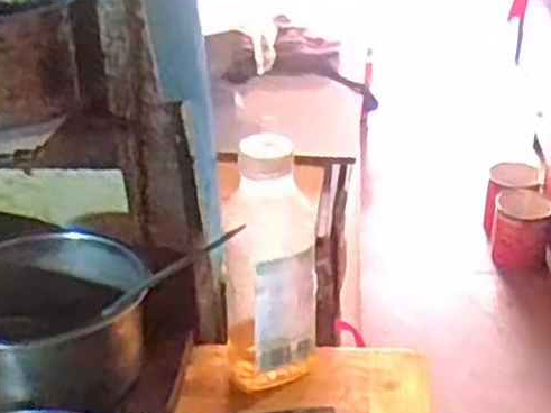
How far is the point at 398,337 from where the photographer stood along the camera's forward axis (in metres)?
1.945

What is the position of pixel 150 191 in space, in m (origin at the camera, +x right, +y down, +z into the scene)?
(-0.093, -0.011, 0.710)

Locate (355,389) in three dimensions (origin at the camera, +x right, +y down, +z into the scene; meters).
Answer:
(0.065, 0.150, 0.726)

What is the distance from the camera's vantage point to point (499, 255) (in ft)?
7.246

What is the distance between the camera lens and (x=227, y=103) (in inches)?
47.31

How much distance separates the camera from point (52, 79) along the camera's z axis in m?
0.662

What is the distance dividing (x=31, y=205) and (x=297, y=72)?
1.628ft

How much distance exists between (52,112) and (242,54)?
1.733ft

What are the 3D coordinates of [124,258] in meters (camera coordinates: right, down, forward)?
(-0.118, 0.042, 0.737)

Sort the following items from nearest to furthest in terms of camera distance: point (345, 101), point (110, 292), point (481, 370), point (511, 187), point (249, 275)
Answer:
point (249, 275) < point (110, 292) < point (345, 101) < point (481, 370) < point (511, 187)

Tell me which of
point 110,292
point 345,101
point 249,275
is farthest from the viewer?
point 345,101

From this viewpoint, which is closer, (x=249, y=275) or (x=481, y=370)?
(x=249, y=275)

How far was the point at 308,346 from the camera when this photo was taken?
2.381 ft

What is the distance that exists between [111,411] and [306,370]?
0.524 feet

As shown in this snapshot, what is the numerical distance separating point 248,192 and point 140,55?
120 millimetres

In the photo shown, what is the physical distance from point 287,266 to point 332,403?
119 mm

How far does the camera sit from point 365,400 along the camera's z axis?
715 millimetres

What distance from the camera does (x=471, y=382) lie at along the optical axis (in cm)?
192.5

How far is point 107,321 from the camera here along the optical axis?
66.6cm

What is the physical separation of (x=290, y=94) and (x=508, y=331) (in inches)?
39.51

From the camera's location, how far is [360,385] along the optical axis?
73.1 cm

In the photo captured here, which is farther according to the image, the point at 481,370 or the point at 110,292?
the point at 481,370
